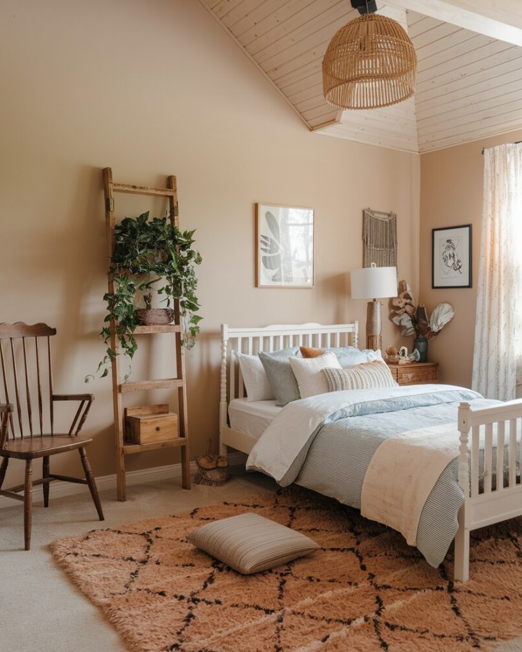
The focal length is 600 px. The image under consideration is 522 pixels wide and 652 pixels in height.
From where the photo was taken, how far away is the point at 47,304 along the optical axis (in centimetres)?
369

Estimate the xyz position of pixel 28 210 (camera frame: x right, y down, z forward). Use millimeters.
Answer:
(-1389, -692, 3611)

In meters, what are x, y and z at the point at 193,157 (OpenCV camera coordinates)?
(-0.47, -1.19, 4.25)

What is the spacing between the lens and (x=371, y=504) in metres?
2.87

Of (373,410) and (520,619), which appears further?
(373,410)

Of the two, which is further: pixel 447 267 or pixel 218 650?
pixel 447 267

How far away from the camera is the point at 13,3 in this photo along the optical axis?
353 cm

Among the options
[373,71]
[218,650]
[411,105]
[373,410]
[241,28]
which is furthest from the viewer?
[411,105]

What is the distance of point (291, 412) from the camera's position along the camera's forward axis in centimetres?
355

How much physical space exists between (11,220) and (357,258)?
112 inches

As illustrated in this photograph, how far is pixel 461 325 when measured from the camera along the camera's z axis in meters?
5.24

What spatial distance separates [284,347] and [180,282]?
1154mm

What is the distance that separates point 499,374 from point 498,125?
6.52ft

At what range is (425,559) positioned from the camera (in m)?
2.78

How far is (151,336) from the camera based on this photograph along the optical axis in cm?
411

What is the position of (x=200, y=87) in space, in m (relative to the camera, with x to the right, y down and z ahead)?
(-0.43, -1.68, 4.26)

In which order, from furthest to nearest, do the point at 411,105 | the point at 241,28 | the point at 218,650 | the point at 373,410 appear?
1. the point at 411,105
2. the point at 241,28
3. the point at 373,410
4. the point at 218,650

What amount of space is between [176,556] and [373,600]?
0.96 meters

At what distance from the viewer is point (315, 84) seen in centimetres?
444

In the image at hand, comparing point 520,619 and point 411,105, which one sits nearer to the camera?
point 520,619

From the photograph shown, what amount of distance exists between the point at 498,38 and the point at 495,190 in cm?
159

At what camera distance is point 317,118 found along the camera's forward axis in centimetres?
470

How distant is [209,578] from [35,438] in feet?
4.40
